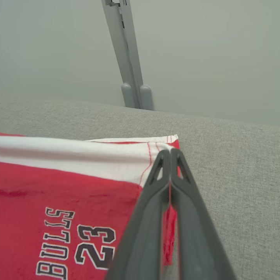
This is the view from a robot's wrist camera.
depth of the spot at pixel (102,129) - 32.1 cm.
the spot at pixel (263,110) rearward offset from the spot at pixel (257,64) - 8.2 cm.
farther from lens, the spot at pixel (111,91) or the spot at pixel (70,122) - The spot at pixel (111,91).
depth separation the spot at pixel (148,115) to the spot at pixel (134,81) - 32.1 cm.
distance from the spot at pixel (257,64) to the spot at pixel (263,110) - 15.2 cm.
